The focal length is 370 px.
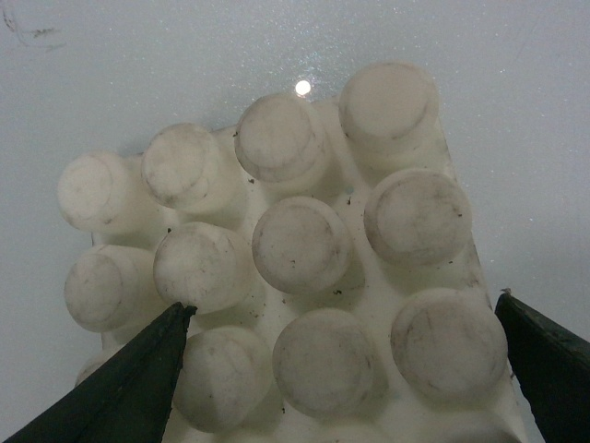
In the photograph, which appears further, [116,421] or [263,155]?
[263,155]

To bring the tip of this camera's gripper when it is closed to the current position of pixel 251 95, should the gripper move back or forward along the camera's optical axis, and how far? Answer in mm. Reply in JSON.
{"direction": "forward", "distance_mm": 42}

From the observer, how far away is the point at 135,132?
150 mm

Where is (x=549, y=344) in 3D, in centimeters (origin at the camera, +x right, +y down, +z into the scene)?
(5.5, 2.6, 7.9)

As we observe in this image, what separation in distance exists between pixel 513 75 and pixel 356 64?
0.174 ft

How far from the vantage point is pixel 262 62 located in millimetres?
143

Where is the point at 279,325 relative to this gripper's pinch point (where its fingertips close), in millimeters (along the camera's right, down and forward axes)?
(-13, 7, 10)

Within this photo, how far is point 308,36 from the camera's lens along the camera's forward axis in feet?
0.458

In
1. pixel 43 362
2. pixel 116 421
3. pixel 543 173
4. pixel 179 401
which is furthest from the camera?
pixel 43 362

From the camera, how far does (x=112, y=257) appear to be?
107 mm

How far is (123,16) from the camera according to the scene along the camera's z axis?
160mm

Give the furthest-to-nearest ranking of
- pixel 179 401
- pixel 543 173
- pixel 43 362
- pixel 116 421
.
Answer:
pixel 43 362 → pixel 543 173 → pixel 179 401 → pixel 116 421

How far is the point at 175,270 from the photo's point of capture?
0.331 feet

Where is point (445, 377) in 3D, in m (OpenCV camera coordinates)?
(0.033, 0.033, 0.080)

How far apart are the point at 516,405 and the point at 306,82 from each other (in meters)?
0.122

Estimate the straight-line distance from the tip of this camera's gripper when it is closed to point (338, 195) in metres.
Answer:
0.033

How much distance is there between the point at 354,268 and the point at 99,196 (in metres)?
0.080

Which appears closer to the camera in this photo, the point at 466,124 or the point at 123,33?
the point at 466,124

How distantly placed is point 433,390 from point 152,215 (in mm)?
97

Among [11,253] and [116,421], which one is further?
[11,253]

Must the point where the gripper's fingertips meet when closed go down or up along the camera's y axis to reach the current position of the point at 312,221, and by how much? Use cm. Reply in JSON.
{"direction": "up", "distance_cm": 2.4}

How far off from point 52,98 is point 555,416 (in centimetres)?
20.7

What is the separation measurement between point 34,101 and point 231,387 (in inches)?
6.13

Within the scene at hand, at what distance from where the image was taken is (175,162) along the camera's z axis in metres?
0.106

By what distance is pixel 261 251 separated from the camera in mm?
97

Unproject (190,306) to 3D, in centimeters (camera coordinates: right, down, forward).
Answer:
(-2.8, 2.2, 9.9)

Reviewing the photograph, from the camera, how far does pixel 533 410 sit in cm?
8.6
